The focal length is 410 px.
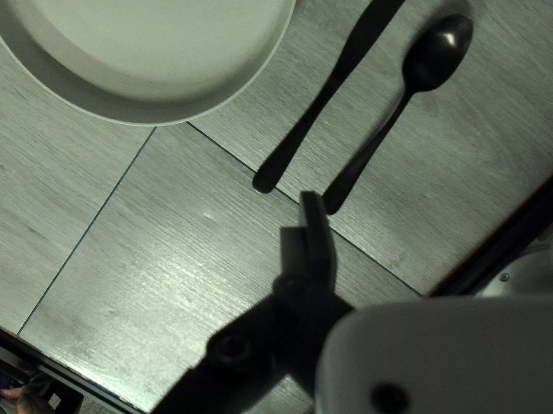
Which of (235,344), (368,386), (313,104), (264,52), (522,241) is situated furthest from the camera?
(522,241)

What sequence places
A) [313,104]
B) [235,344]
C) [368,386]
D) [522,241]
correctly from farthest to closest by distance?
1. [522,241]
2. [313,104]
3. [235,344]
4. [368,386]

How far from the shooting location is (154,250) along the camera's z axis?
0.41 metres

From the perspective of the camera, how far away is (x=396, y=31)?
0.34 metres

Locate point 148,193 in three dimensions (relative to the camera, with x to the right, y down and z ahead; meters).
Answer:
(-0.121, -0.013, 0.387)

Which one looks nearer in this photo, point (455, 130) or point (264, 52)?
point (264, 52)

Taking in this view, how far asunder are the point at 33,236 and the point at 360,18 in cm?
36.4

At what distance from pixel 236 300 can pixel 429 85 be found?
270 millimetres

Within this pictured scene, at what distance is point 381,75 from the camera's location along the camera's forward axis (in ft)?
1.14

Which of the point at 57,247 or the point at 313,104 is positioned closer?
the point at 313,104

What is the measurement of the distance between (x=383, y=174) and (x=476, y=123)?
3.50 inches

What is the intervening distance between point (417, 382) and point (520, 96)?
35.7cm

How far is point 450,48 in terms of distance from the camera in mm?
318

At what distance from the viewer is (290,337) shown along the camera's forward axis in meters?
0.10

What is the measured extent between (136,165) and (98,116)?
0.06 meters

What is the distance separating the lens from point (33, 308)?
43.2cm

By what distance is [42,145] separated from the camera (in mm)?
373

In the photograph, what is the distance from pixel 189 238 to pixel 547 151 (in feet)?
1.10

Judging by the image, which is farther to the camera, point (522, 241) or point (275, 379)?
point (522, 241)

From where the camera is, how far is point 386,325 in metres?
0.08

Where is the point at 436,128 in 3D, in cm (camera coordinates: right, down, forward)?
(13.9, -6.9, 36.1)

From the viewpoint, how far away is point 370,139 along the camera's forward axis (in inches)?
14.39

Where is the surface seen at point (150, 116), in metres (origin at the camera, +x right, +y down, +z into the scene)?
(-0.106, -0.076, 0.345)
